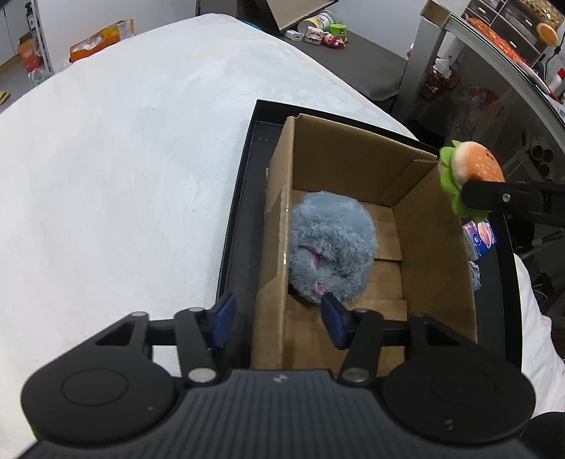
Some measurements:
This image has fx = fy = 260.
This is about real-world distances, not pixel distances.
Distance of the point at (325, 172) relative to the point at (390, 272)? Reply in plain English. -> Measured point to point, the point at (390, 272) and the point at (325, 172) are 0.124m apart.
Find the distance between the point at (325, 172) and the camera. Reply in plain English. -> The depth of the point at (325, 172) is 0.250m.
is the camera less than 0.01m away from the point at (359, 455)
Yes or no? -> No.
depth of the point at (261, 147)
Reply in plain English. -> The estimated depth of the point at (261, 147) from the camera is 0.301m.
